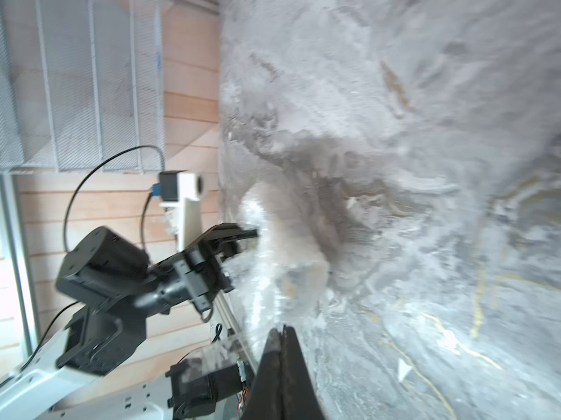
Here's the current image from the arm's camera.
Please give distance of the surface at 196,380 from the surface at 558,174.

515mm

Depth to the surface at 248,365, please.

479mm

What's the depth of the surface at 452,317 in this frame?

151mm

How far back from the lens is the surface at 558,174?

106mm

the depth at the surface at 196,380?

422mm

